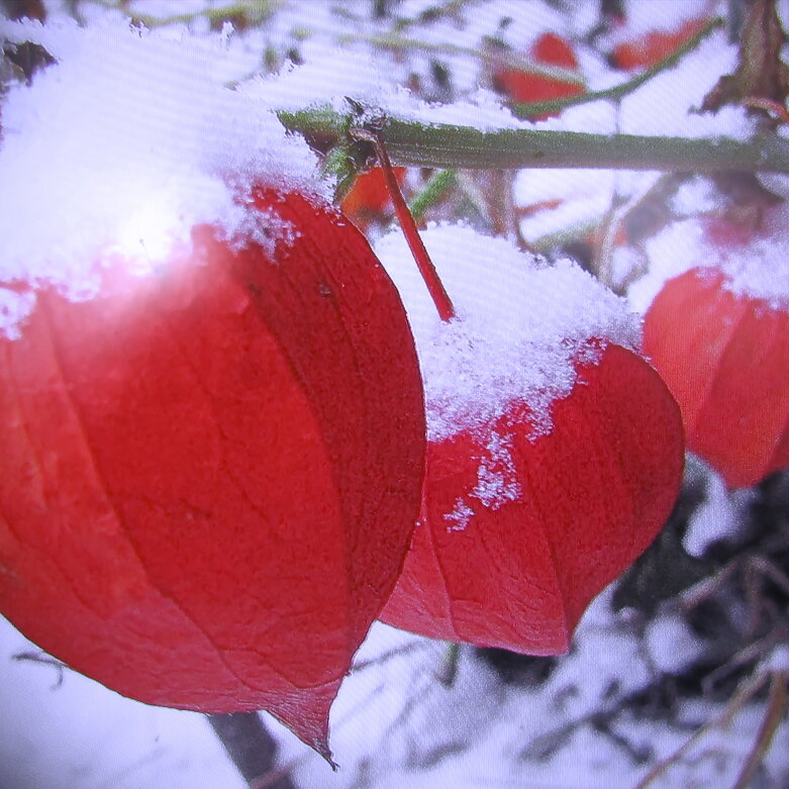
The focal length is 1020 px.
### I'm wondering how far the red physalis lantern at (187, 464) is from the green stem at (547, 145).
The distance is about 71 mm.

